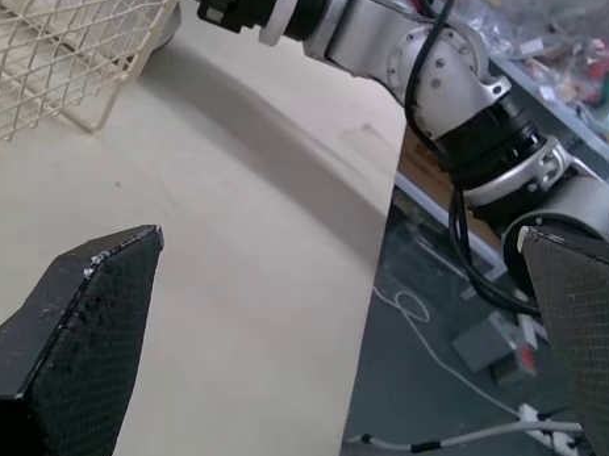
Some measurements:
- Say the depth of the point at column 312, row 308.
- ~26.8 cm
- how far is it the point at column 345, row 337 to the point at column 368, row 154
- ~20.4 cm
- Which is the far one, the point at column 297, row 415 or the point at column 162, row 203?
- the point at column 162, row 203
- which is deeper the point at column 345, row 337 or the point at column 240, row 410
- the point at column 345, row 337
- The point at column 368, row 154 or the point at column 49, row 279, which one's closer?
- the point at column 49, row 279
